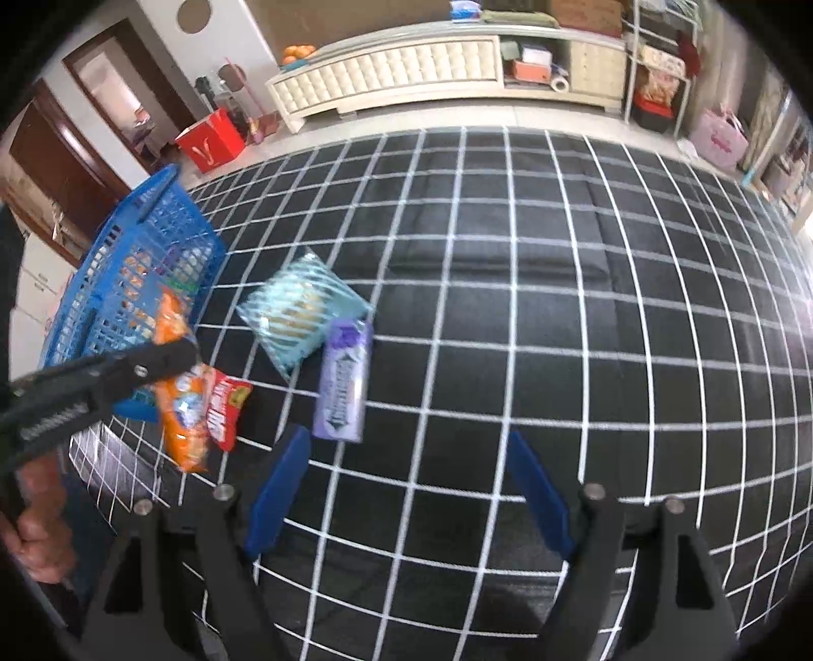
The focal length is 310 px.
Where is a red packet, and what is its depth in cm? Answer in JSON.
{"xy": [224, 412], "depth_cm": 20.8}
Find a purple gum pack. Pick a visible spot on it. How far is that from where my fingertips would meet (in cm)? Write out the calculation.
Where the fingertips would meet: pixel (410, 432), depth ≈ 12.9 cm
Purple gum pack: pixel (343, 382), depth ≈ 18.4 cm
Forward = object depth - fingertip depth = 18.4 - 12.9 = 5.5 cm
Right of the fingertips ≈ -4.0 cm
Down from the fingertips ≈ -1.5 cm
Distance = √(forward² + right² + down²) = √(5.5² + (-4.0)² + (-1.5)²) = 7.0 cm
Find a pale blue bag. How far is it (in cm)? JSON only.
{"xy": [300, 310], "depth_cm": 19.9}
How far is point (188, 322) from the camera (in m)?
0.258
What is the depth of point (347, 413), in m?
0.177
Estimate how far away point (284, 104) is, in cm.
114.4
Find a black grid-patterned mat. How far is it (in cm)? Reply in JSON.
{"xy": [508, 305], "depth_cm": 20.1}
